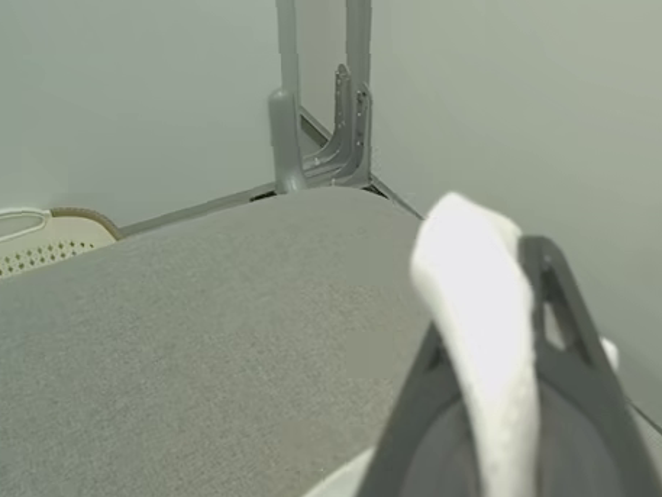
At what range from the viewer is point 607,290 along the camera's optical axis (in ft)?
2.417

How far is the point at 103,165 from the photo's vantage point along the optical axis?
0.889 meters

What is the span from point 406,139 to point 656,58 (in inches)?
16.85

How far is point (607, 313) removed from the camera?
748 millimetres

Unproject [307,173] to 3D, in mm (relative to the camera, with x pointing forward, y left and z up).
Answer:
(1020, 29, 106)

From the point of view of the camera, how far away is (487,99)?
795mm

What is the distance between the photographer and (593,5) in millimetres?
622

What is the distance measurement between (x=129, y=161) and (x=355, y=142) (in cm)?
29.6

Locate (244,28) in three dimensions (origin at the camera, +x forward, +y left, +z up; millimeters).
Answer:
(881, 102, 265)

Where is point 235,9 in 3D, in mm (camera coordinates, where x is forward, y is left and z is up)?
(865, 110, 282)

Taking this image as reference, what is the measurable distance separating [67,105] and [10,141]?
67 mm

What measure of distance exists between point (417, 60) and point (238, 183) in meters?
0.288

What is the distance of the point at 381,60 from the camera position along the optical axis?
0.955 metres

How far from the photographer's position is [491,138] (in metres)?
0.813

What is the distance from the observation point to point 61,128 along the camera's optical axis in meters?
0.844

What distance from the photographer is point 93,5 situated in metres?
0.791
